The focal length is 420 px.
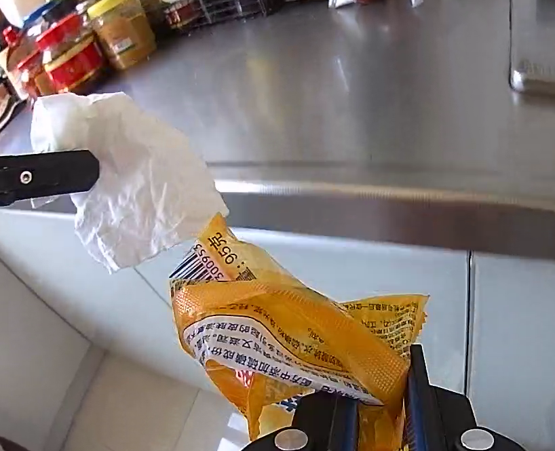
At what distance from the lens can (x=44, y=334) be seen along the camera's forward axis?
1.091 meters

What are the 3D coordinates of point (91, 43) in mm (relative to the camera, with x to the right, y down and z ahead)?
(-271, -249, 501)

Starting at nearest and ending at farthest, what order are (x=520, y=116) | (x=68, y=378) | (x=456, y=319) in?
(x=520, y=116), (x=456, y=319), (x=68, y=378)

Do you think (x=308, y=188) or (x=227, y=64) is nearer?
(x=308, y=188)

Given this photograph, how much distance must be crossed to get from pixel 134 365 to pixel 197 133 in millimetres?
1121

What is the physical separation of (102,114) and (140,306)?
0.492 metres

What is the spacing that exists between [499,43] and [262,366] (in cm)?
29.2

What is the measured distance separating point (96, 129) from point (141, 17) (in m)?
0.424

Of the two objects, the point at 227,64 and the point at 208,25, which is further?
the point at 208,25

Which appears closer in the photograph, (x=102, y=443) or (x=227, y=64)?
(x=227, y=64)

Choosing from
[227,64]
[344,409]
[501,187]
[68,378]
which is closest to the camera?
[344,409]

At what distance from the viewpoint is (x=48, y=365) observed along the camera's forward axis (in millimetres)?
1112

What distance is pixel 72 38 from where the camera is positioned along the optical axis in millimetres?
477

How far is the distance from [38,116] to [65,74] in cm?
40.6

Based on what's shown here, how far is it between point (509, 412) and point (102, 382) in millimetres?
1230

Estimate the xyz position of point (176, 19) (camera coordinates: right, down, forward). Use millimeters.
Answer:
(-155, -286, 526)

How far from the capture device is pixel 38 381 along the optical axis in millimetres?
1077

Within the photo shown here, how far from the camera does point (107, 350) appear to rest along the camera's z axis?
4.249ft

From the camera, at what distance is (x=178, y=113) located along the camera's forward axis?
336 mm

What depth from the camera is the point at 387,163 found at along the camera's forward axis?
203mm

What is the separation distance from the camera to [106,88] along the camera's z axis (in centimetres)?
49.7

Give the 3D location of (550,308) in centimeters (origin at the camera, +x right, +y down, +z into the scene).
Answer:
(18.0, 5.5, 23.0)

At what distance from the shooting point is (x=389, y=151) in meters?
0.208
